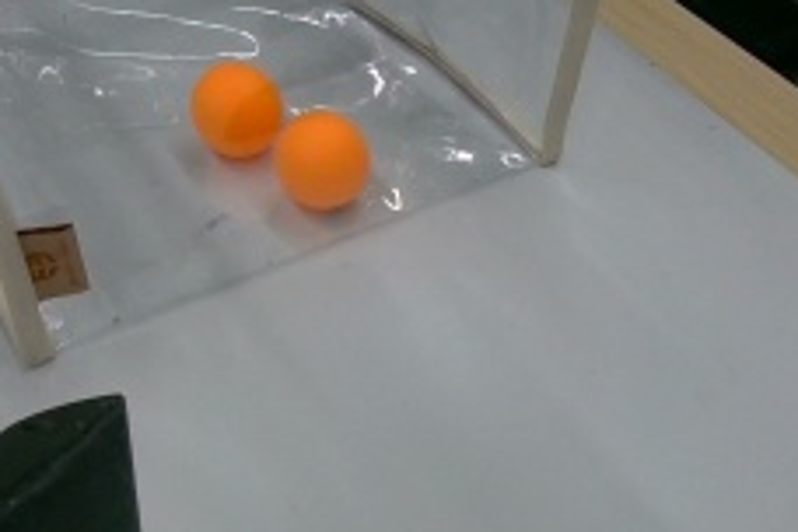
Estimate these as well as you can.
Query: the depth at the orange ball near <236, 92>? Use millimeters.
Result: Maybe 328 millimeters.
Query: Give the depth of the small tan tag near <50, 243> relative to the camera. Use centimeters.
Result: Its depth is about 24.3 centimeters.
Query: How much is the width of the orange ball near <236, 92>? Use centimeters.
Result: That'd be about 4.0 centimeters.
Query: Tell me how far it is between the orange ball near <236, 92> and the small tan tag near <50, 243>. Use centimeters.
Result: ~12.3 centimeters
